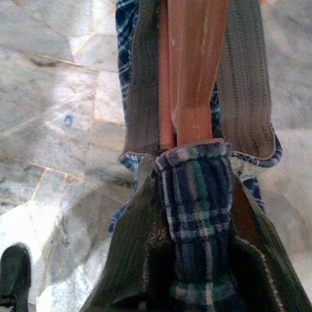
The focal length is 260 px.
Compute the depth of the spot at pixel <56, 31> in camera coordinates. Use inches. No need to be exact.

about 32 in

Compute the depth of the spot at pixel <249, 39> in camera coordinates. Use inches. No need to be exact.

about 6 in

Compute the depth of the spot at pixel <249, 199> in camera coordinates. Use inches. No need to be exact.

about 3 in

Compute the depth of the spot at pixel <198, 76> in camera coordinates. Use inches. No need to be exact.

about 3 in

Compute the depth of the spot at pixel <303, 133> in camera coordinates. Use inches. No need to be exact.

about 29 in

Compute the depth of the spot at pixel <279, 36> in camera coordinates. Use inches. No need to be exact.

about 32 in

